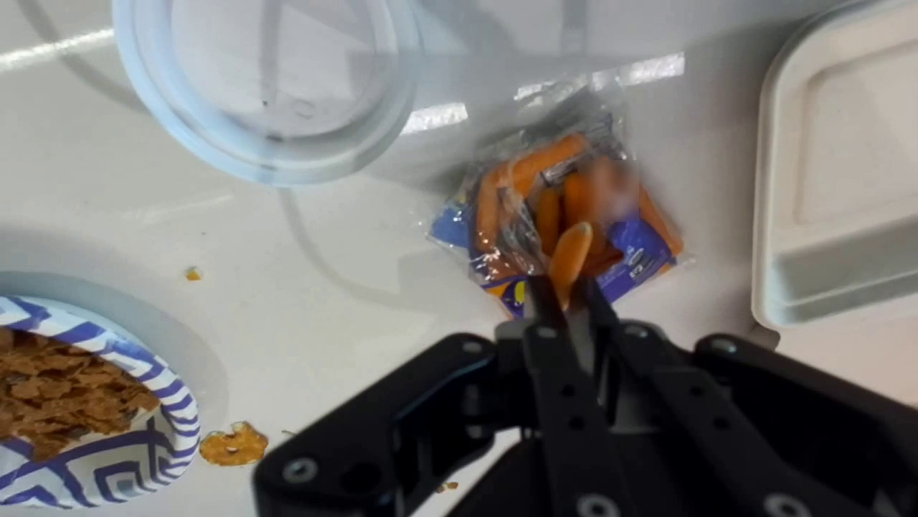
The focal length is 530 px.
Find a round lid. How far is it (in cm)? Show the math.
Location: (272, 80)
Edge pixels: (138, 92), (413, 92)
Apparent span = 413 - 138 = 275 px
Actual span: about 9.1 cm
Depth = focal length * actual span / apparent span = 530 * 9.1 / 275 = 17.5 cm
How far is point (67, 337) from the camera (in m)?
0.21
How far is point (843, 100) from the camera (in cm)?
21.4
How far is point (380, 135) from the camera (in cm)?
19.8
